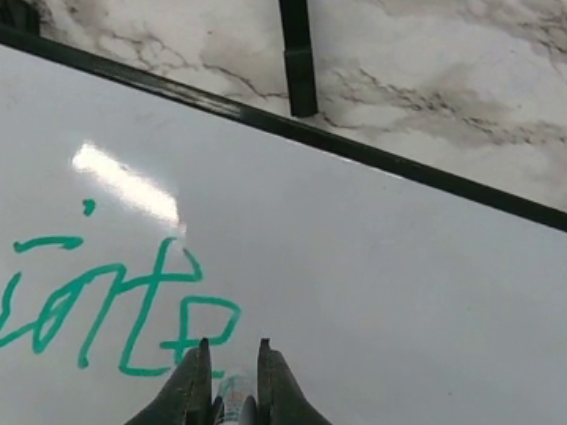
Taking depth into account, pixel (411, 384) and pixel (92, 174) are twelve centimetres apart.
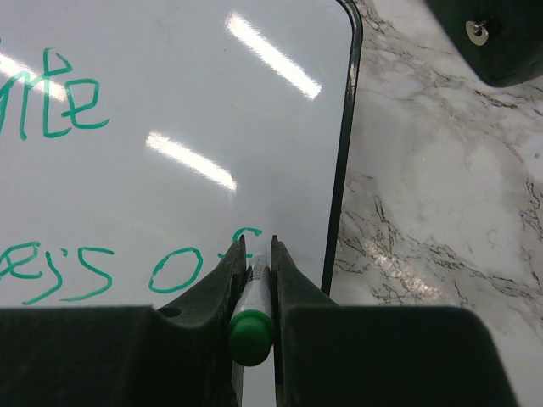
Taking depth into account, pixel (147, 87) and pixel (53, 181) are eight centimetres apart.
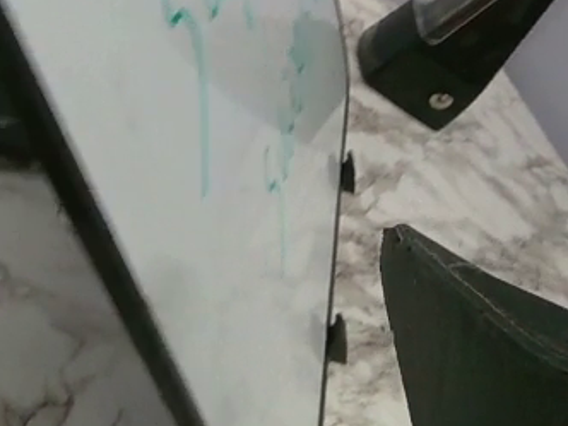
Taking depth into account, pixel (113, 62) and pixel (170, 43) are four centimetres apart.
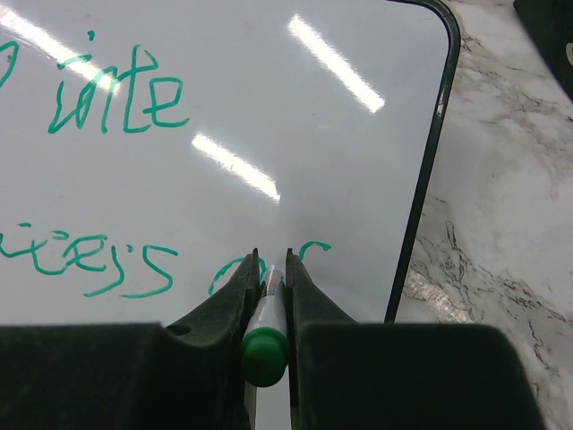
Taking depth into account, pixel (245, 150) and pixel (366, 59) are eight centimetres apart.
